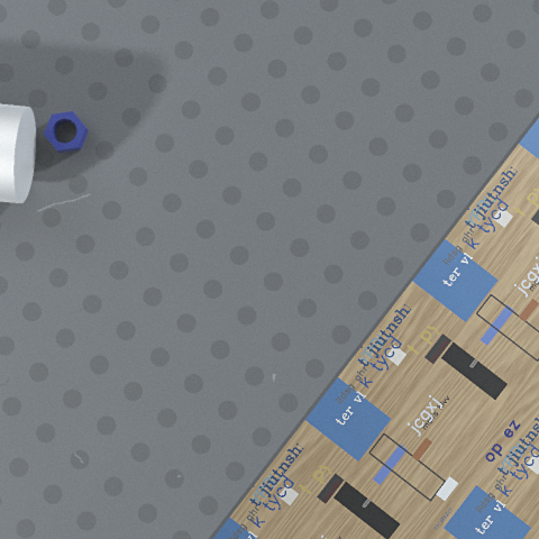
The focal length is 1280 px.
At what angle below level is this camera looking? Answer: 87°
